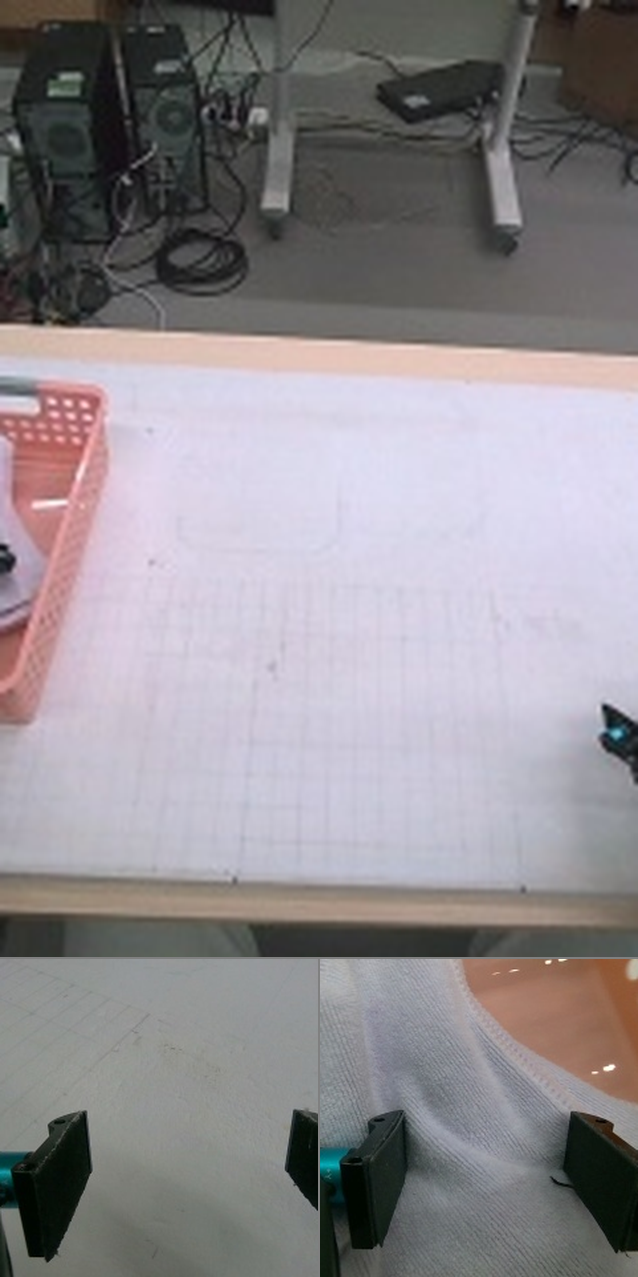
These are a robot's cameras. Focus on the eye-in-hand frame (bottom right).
(1) Give me the depth of the pale lilac towel at (490,1158).
Solution: 99 mm.
(2) How far from the camera would you say the spot at (441,1104) is?
Solution: It's roughly 98 mm from the lens.
(3) What is the direct line distance between the pale lilac towel at (490,1158) and the spot at (628,1207)?
Solution: Estimated: 43 mm.
(4) What's the depth of the spot at (374,1089) in this frame?
Solution: Close to 96 mm.
(5) depth of the spot at (626,1019)
Solution: Around 139 mm.
(6) Distance of the spot at (577,996) relative to the spot at (626,1019)?
Solution: They're about 26 mm apart.
(7) From where the camera sits, does the spot at (628,1207) lie nearer than the spot at (577,996)?
Solution: Yes
(8) what depth is the spot at (528,997) at
Solution: About 147 mm.
